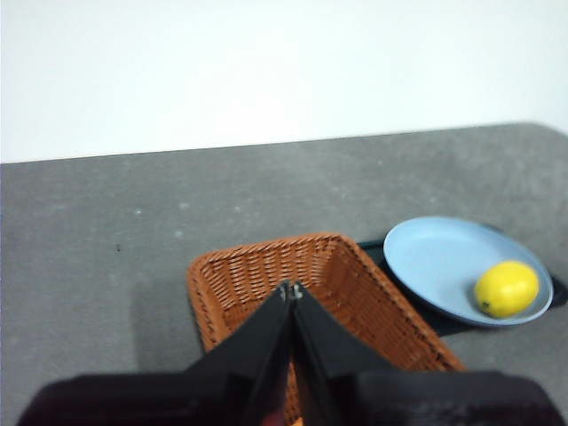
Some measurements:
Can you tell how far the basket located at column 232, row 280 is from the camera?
439 mm
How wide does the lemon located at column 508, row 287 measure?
73 mm
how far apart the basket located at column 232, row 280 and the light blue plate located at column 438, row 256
293 mm
